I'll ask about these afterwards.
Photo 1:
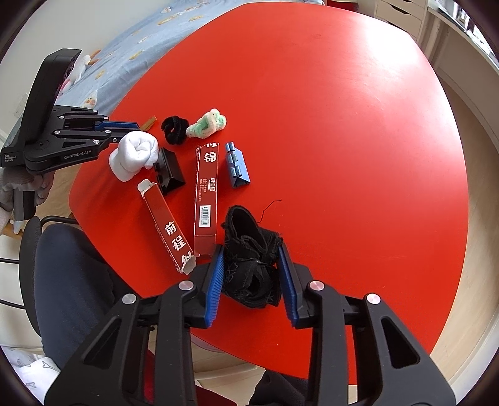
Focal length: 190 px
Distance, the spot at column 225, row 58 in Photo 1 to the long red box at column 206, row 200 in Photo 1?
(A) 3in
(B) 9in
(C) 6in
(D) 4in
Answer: (B) 9in
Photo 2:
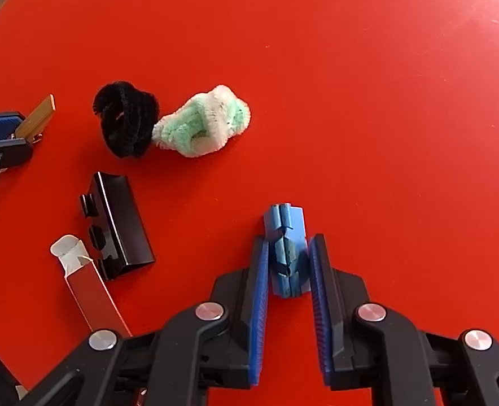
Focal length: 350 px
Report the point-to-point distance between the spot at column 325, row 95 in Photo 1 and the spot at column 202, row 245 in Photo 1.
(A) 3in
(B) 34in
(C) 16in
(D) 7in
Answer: (D) 7in
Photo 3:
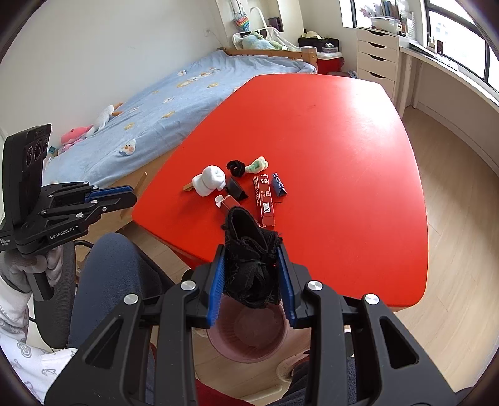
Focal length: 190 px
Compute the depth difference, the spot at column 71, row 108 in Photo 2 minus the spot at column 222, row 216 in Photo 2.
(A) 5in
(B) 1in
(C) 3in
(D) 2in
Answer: (B) 1in
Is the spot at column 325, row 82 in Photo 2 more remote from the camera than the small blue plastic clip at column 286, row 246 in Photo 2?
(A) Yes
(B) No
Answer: (A) Yes
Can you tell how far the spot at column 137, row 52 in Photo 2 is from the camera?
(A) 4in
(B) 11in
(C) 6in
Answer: (C) 6in
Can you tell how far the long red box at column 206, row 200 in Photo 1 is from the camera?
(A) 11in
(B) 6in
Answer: (B) 6in
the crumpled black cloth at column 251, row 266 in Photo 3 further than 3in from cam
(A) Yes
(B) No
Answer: (A) Yes
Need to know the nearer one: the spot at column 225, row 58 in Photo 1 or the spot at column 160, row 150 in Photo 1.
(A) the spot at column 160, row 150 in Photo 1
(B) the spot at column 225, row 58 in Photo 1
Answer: (A) the spot at column 160, row 150 in Photo 1
